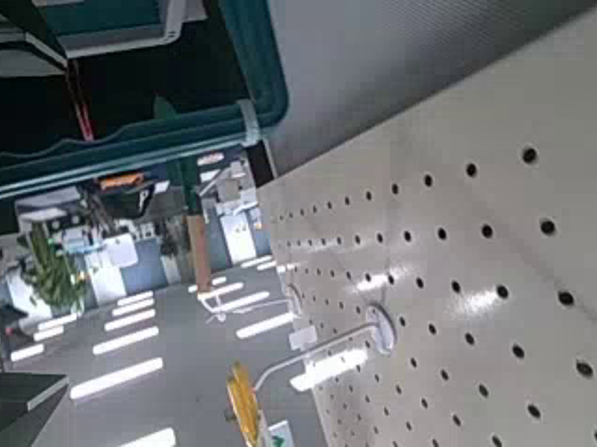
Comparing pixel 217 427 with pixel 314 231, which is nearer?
pixel 314 231

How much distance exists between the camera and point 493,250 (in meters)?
0.189

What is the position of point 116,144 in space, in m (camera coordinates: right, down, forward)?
(-0.062, -0.027, 0.133)

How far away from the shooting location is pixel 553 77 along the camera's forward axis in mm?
147

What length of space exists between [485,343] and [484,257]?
4.7cm

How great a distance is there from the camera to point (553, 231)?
0.161 m

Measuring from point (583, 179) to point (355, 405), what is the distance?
0.305 metres

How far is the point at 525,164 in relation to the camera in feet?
0.539

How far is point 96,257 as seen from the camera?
4792 mm

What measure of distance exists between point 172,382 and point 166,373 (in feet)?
0.688

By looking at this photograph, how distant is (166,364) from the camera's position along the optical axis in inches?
171.73

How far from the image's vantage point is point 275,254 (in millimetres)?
492

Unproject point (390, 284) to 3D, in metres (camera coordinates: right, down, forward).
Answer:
(0.060, 0.040, 0.274)

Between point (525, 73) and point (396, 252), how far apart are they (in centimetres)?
12.8

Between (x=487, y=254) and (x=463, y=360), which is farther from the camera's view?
(x=463, y=360)

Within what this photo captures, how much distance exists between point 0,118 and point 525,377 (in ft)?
5.210

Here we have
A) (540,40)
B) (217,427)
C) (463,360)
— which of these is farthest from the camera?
(217,427)

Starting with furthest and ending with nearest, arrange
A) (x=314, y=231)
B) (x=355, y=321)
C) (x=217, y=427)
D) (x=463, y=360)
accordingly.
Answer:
(x=217, y=427), (x=314, y=231), (x=355, y=321), (x=463, y=360)

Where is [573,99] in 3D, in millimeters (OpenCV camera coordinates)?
(92, -42, 143)

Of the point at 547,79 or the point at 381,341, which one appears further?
the point at 381,341

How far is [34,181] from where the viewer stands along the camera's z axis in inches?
4.91

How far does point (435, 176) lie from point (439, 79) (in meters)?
0.058

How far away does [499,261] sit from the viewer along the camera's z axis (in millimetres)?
188
